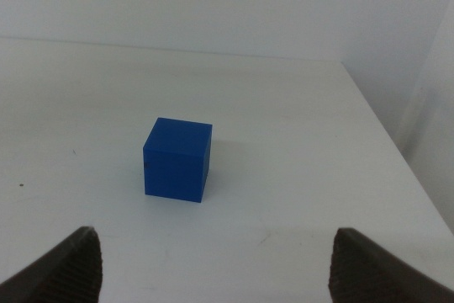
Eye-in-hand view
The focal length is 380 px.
**Question:** Please report the left/right offset of the blue cube from the gripper.
**Answer:** Left: 1.0 inches.

**Question:** Give the along-axis distance from the fingertip plane to the blue cube.
**Answer:** 7.1 inches.

